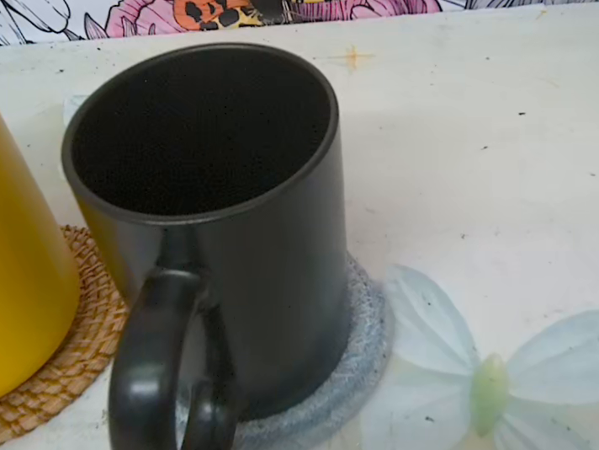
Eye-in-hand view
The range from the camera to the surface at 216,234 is 143 millimeters.
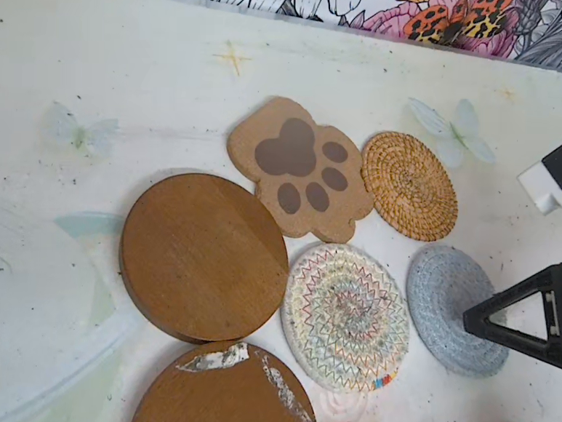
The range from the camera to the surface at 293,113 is 417 millimeters.
